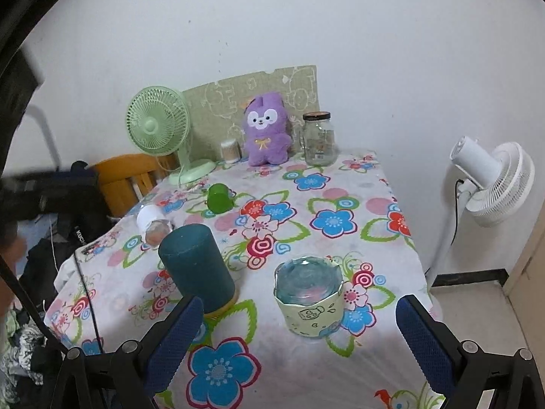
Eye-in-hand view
the dark teal cup at x=197, y=269 distance to camera - 223 millimeters
the green cup at x=220, y=197 real width - 54 millimeters
the floral tablecloth at x=301, y=369 distance to camera - 203 millimeters
the small container at x=230, y=149 vs the green desk fan at x=157, y=123 nearer camera - The green desk fan
